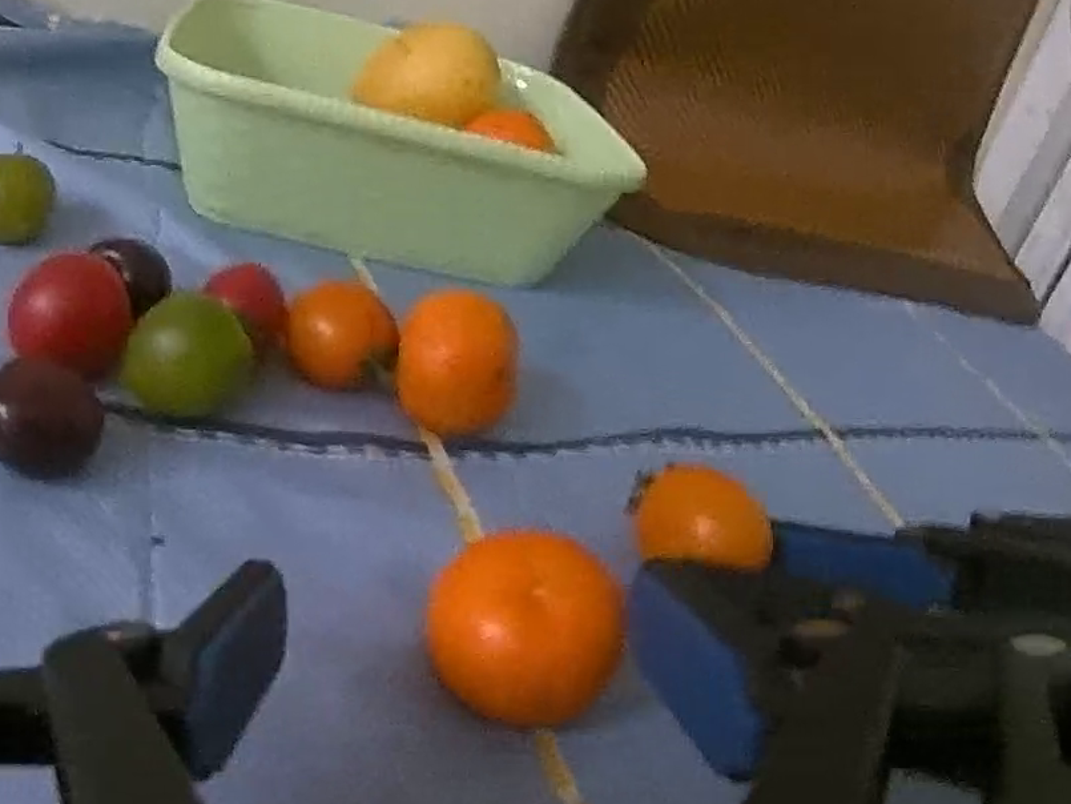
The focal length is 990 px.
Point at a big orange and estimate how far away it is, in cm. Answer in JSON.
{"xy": [526, 616], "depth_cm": 17.9}
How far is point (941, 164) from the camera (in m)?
0.683
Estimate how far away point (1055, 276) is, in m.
0.682
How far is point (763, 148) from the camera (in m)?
0.579
